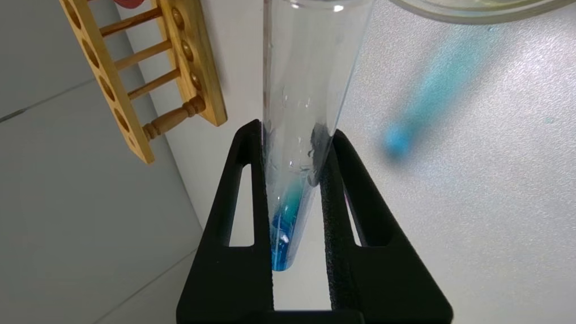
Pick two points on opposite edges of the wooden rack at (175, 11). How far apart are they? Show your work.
Real size ≈ 9.5 cm
Edges: (86, 56), (200, 3)
Size in pixels = √((200 − 86)² + (56 − 3)²) = 126 px
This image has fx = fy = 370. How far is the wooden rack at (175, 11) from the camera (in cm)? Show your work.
Depth = focal length × real size / size in pixels = 370 × 9.5 / 126 = 27.9 cm
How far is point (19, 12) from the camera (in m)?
0.413
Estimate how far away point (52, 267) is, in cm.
57.1
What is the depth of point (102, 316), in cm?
67.5
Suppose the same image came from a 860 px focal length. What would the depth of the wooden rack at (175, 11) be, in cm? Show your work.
Depth = focal length × real size / size in pixels = 860 × 9.5 / 126 = 64.8 cm
